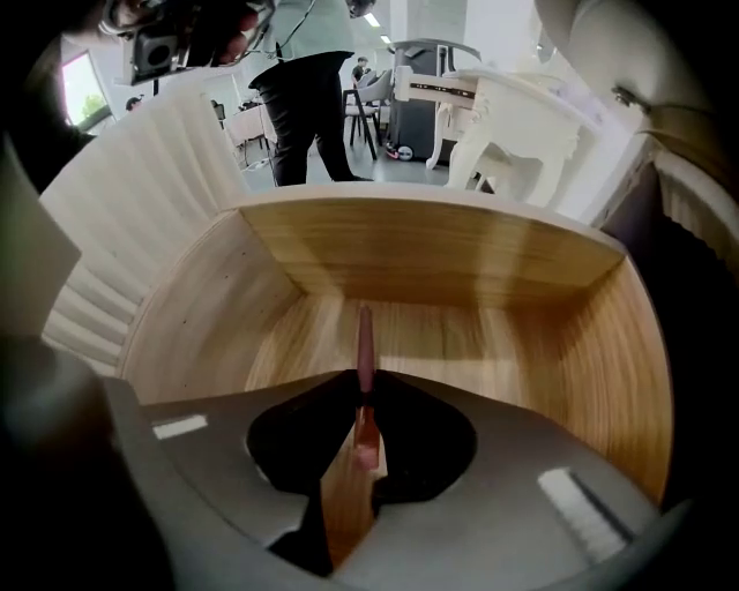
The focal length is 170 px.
the open wooden drawer at (485, 271) z-depth (inches):
4.1
pixel of the thin pink stick:
(366, 338)
the surface at (443, 149) depth from viewpoint (inches):
47.6
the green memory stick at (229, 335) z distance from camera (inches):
not in frame
